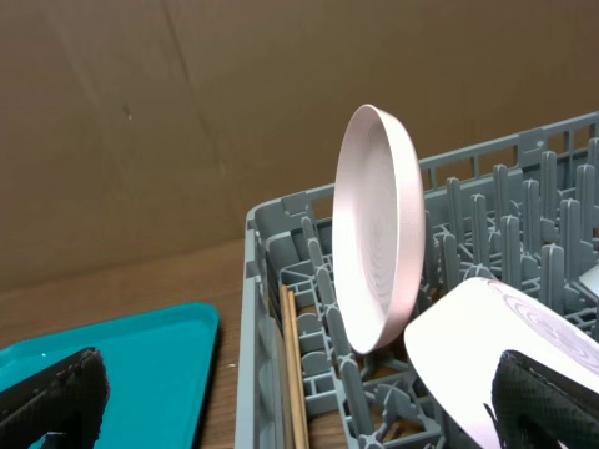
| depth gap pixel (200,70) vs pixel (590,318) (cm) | 23 |
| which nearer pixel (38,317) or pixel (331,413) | pixel (331,413) |
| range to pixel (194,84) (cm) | 54 |
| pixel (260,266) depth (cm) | 37 |
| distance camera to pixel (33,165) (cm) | 60 |
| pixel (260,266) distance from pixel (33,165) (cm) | 44 |
